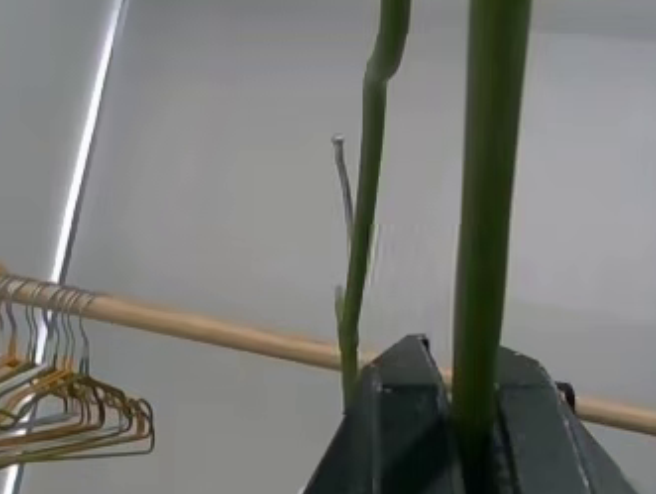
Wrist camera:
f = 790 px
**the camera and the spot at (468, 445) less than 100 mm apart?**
Yes

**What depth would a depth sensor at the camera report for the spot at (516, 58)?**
62 mm

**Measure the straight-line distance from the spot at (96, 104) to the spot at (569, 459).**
1533 mm

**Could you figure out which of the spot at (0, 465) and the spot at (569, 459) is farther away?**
The spot at (0, 465)

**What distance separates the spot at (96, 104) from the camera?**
1503 mm

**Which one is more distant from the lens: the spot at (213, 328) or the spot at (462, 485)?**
The spot at (213, 328)

